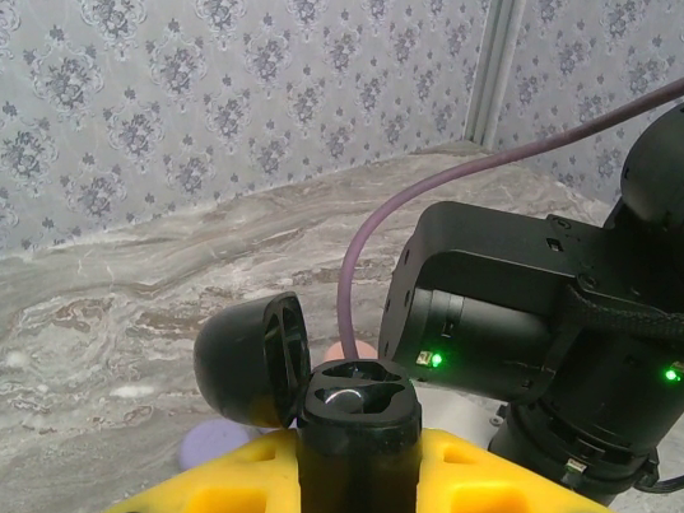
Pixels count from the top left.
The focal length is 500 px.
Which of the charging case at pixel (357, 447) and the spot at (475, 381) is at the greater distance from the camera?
The spot at (475, 381) is further away.

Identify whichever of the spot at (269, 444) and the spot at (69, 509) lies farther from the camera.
I'd go with the spot at (69, 509).

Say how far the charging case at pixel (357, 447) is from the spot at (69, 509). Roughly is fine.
Close to 0.33 metres.

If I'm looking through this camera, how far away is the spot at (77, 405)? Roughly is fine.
0.38 metres.

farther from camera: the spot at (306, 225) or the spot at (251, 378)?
The spot at (306, 225), I'd say.

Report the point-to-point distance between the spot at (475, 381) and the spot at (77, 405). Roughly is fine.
That's roughly 0.33 metres.

